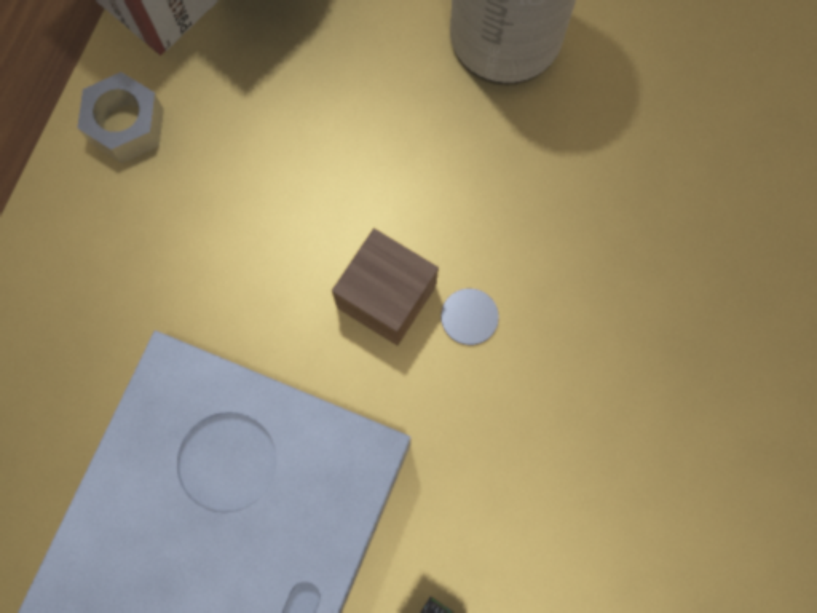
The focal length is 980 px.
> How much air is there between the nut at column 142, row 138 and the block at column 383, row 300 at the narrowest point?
11.0 centimetres
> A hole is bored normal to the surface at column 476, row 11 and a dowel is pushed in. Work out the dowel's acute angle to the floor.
0 deg
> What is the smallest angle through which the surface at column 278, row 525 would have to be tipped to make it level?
0 deg
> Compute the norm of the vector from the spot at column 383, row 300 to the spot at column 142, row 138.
13.4 centimetres
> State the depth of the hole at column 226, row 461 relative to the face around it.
0.5 centimetres
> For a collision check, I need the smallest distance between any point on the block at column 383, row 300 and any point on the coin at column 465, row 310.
0.7 centimetres
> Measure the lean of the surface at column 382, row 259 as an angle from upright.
90 deg
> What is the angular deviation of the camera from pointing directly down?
13 deg
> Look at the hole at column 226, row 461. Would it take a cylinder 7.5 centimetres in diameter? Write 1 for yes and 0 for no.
0
